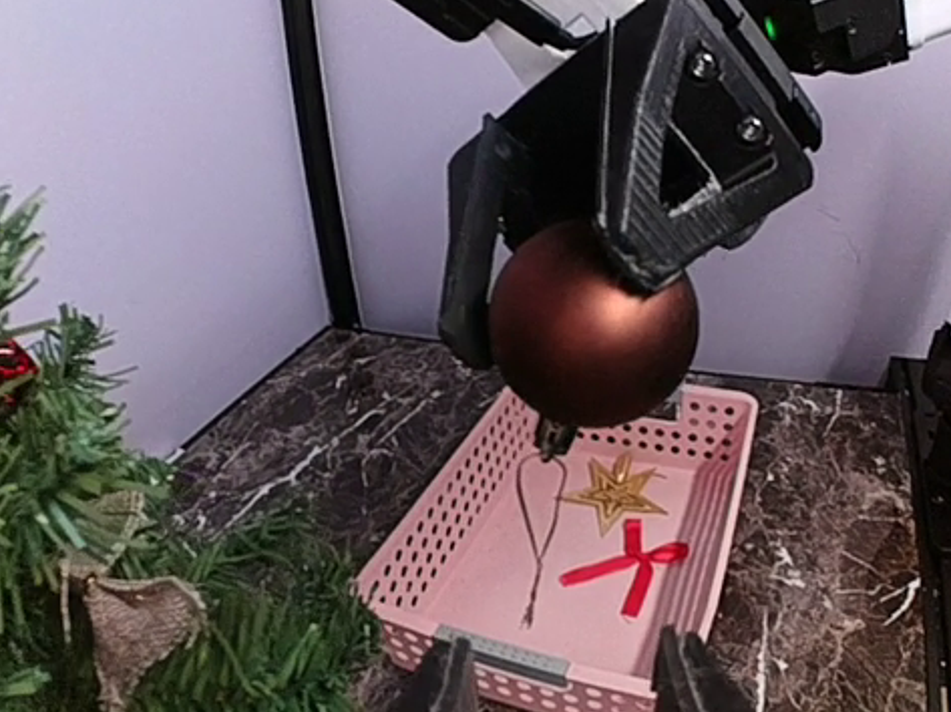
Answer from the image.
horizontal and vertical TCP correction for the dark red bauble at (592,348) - right by 0.2 in / up by 0.9 in
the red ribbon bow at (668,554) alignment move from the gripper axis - right by 3.4 in / down by 11.4 in
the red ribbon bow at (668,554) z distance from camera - 19.4 in
